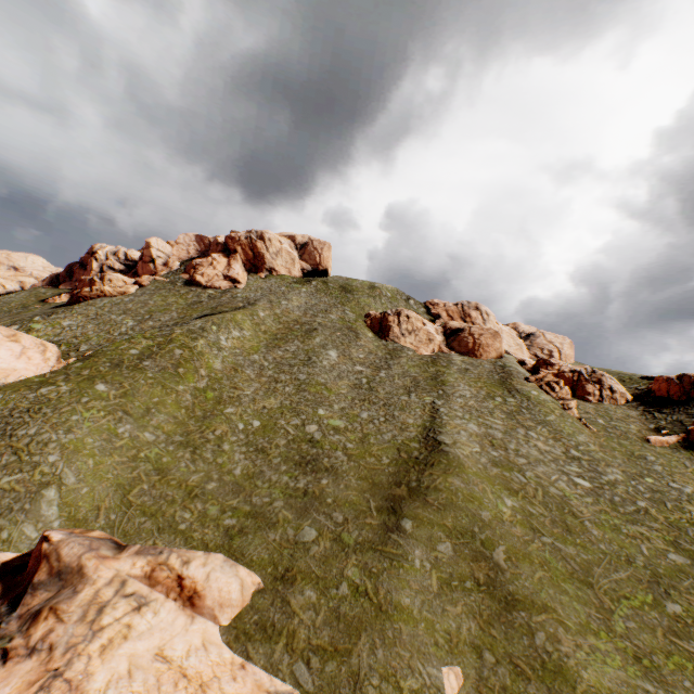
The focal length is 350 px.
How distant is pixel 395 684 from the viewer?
14.8 m

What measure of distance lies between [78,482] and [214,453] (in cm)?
946

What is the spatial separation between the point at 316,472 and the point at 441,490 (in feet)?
33.2

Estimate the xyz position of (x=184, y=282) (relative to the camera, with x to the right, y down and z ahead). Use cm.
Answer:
(-3475, -1383, 7438)

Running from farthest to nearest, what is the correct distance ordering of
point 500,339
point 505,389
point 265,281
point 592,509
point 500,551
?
point 265,281, point 500,339, point 505,389, point 592,509, point 500,551

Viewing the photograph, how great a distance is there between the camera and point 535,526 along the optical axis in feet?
79.8

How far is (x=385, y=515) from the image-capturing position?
23984mm

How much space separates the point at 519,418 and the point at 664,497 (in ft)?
43.3

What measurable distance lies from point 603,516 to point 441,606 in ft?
54.4

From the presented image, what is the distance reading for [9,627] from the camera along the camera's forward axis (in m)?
14.3

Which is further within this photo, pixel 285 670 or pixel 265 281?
pixel 265 281

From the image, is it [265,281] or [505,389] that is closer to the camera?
[505,389]

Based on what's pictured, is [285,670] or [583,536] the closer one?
[285,670]

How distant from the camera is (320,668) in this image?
15250mm

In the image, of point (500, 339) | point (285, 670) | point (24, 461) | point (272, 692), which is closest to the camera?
point (272, 692)

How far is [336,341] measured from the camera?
5597 cm

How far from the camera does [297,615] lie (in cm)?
1752

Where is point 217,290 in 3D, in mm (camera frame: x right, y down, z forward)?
(-27214, -11956, 72875)

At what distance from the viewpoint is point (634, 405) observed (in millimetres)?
48938

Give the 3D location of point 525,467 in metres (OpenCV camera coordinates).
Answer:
(15.86, 10.75, 30.86)

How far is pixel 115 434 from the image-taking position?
1116 inches

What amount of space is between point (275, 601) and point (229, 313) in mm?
41886

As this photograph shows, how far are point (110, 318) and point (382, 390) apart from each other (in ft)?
156
